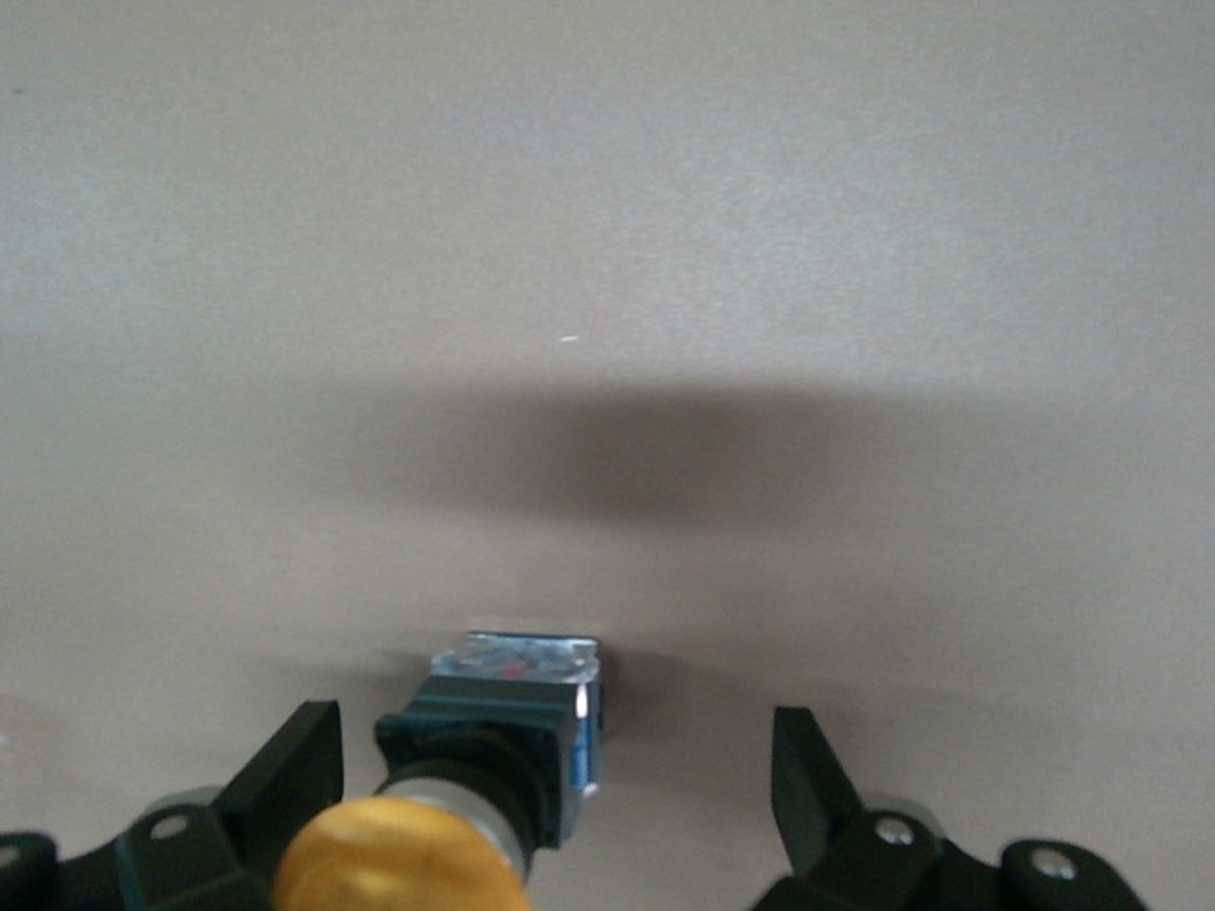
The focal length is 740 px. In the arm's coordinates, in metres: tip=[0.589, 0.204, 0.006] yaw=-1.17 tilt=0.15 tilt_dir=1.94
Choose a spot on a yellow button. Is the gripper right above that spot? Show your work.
Yellow button: pixel (411, 855)
Going straight down, the gripper lands at: (563, 725)
Offset right in the picture ≈ -0.008 m
Offset up in the picture ≈ 0.012 m (measured in the arm's xy plane; from this camera angle, the point appears below the landing spot)
Picture right, in the arm's axes = (cos(yaw), sin(yaw)) = (cos(-1.17), sin(-1.17)) = (0.390, -0.921)
Picture up, in the arm's axes = (-sin(yaw), cos(yaw)) = (0.921, 0.390)
Move = offset right × picture right + offset up × picture up = -0.008 × (0.390, -0.921) + 0.012 × (0.921, 0.390) = (0.008, 0.012) m
New position = tip + move = (0.589, 0.204) + (0.008, 0.012) = (0.597, 0.216) m
Length of the move = √(0.008² + 0.012²) = 0.014 m
Lined up (within 0.02 m)? 0.014 < 0.02, so yes
